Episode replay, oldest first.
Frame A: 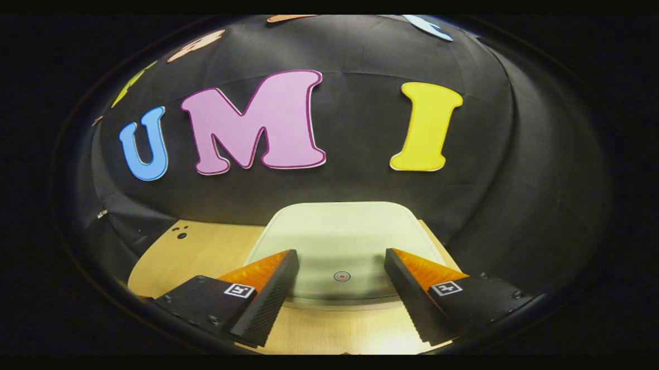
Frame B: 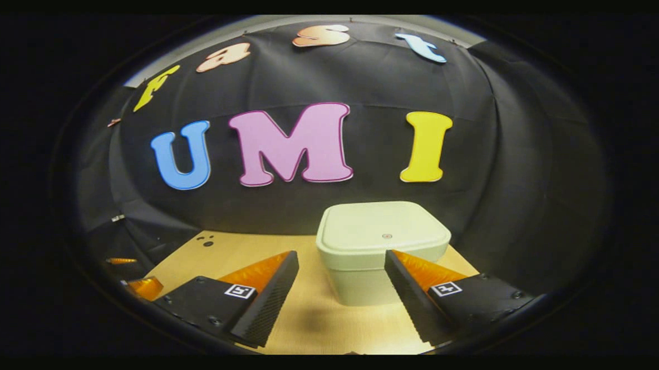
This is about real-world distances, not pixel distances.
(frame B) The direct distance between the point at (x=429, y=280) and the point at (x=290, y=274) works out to 106 millimeters.
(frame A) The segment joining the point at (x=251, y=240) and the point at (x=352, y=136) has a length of 526 millimeters.
